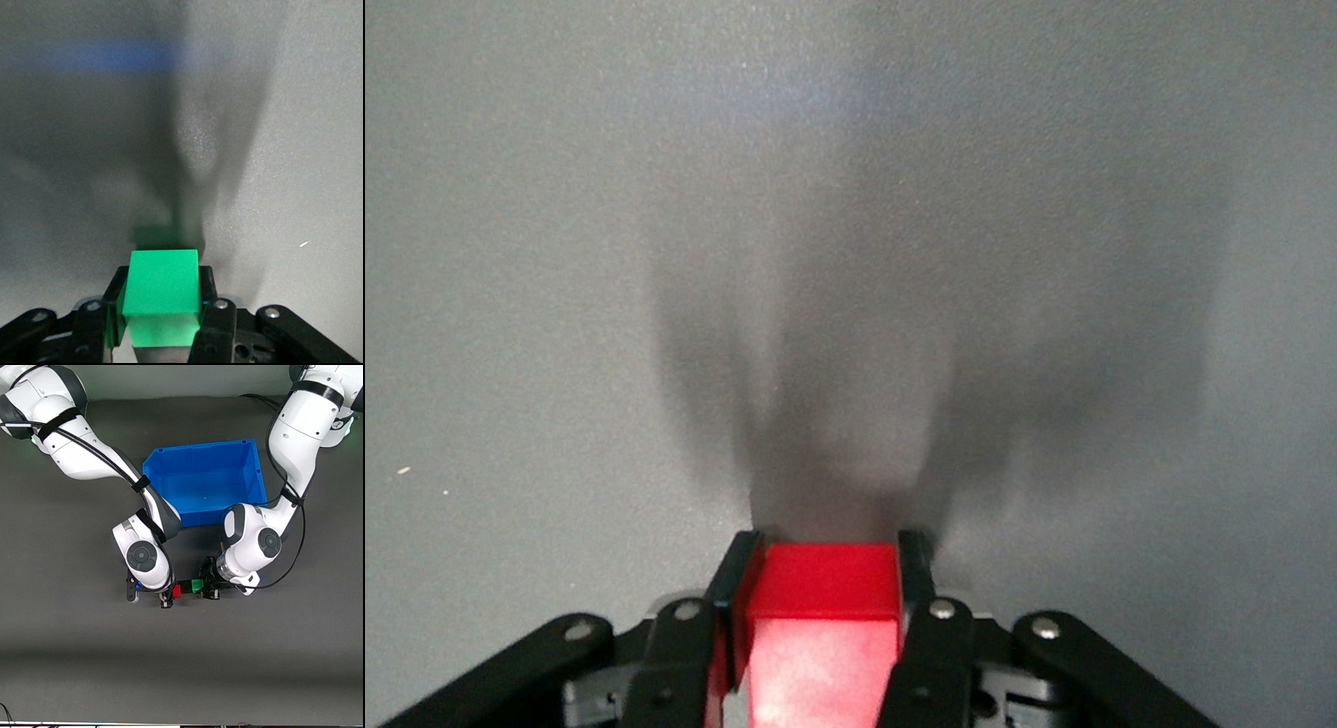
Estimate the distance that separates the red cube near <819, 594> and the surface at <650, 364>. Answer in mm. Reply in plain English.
~71 mm
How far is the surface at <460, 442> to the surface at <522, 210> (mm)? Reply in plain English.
The distance is about 65 mm.
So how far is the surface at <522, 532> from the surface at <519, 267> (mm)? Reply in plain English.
The distance is about 74 mm.
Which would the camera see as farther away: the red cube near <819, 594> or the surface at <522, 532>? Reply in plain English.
The surface at <522, 532>, by depth.
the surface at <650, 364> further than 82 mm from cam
yes
